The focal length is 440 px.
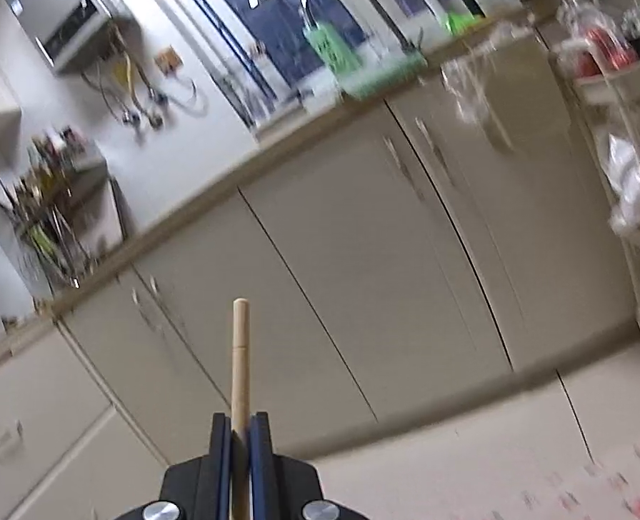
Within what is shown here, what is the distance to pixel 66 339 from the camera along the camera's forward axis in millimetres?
1214

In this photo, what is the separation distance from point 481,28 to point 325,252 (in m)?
0.611

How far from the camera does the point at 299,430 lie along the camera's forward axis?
1.185 meters

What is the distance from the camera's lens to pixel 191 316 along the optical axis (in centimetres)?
111.4

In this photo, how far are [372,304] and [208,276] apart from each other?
40.4 cm

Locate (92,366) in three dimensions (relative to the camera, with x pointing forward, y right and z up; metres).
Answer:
(1.256, -0.729, -0.335)

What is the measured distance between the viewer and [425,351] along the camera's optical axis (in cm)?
103.8

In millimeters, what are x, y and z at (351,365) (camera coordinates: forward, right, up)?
(1084, 83, -260)

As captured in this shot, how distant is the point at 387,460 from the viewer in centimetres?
104.6

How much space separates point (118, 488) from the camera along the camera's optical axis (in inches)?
44.17

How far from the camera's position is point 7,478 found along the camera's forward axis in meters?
0.813

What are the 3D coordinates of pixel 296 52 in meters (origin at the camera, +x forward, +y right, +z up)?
(1.502, -0.059, 0.768)

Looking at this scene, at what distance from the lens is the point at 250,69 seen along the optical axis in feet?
5.005

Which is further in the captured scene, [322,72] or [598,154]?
[322,72]

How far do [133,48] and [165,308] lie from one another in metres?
1.061

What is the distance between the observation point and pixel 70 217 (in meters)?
1.594

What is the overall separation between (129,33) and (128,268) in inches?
39.26

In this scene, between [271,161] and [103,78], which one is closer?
[271,161]

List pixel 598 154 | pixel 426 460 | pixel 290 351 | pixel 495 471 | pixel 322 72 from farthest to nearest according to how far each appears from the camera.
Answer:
pixel 322 72 > pixel 290 351 > pixel 426 460 > pixel 495 471 > pixel 598 154

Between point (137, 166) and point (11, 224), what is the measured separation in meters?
0.690

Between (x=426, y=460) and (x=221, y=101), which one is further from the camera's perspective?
(x=221, y=101)

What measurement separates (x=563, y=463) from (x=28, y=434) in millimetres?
1325

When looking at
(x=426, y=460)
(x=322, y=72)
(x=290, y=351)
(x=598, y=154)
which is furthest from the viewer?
(x=322, y=72)
